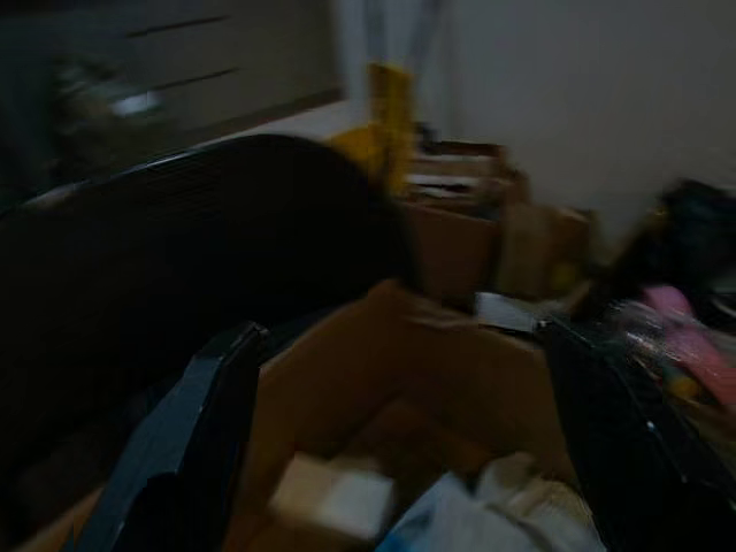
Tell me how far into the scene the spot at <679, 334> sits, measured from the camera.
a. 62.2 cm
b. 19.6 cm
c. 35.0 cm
a. 62.2 cm
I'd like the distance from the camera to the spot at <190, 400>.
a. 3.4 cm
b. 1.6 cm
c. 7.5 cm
c. 7.5 cm
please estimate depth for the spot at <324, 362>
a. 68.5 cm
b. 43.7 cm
b. 43.7 cm
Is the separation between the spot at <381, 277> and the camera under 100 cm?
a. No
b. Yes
b. Yes
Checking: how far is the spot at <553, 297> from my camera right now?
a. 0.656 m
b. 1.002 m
b. 1.002 m
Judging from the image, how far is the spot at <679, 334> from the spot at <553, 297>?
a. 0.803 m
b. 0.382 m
b. 0.382 m
